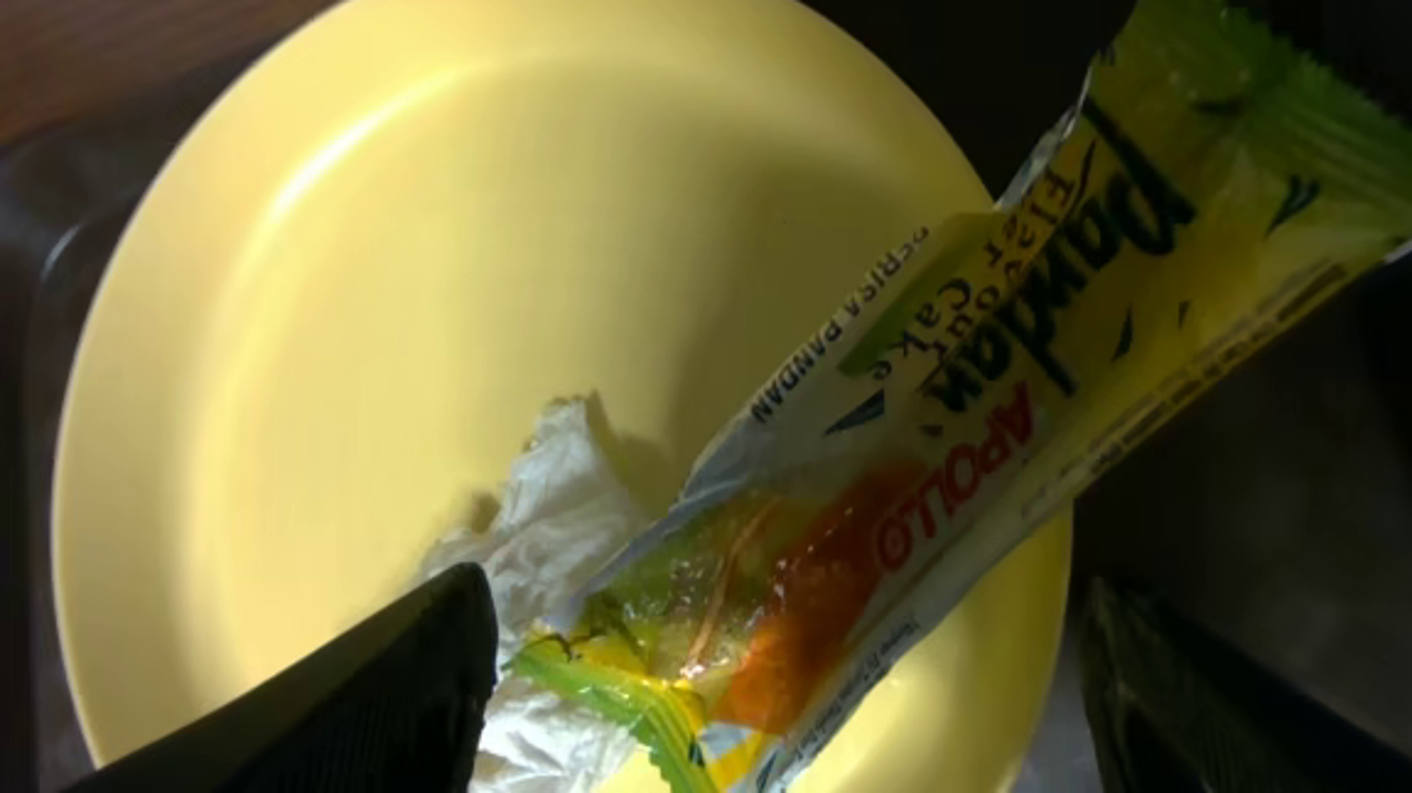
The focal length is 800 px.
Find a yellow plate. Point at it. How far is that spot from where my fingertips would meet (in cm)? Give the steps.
Where the fingertips would meet: at (776, 640), depth ~ 9.5 cm
Yellow plate: at (553, 180), depth ~ 15.7 cm
Ahead = object depth - fingertip depth = 15.7 - 9.5 = 6.2 cm
Right of the fingertips ~ -4.4 cm
Down from the fingertips ~ -6.8 cm
Straight-line distance = sqrt(ahead**2 + right**2 + down**2) = sqrt(6.2**2 + (-4.4)**2 + (-6.8)**2) = 10.2 cm
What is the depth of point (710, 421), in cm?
14.5
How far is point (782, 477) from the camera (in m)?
0.108
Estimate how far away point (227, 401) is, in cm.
16.6
